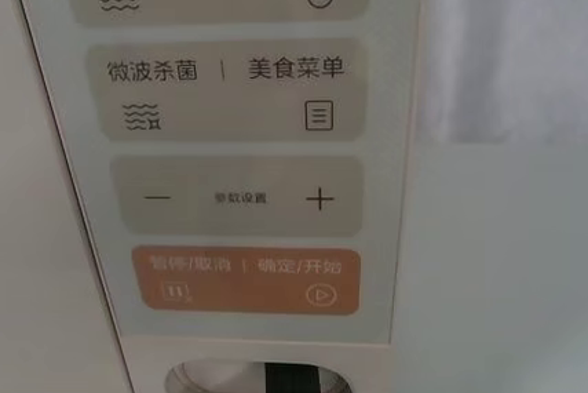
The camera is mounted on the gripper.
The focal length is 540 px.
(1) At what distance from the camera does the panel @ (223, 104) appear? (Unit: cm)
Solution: The camera is 11 centimeters from the panel @ (223, 104).
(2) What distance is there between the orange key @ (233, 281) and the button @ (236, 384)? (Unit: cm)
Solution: Close to 5 centimeters.
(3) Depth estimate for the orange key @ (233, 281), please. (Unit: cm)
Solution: About 14 centimeters.
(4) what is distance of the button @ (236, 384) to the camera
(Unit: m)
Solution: The button @ (236, 384) sits about 0.17 meters away.
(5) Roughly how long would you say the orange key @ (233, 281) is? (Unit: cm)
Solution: Maybe 6 centimeters.
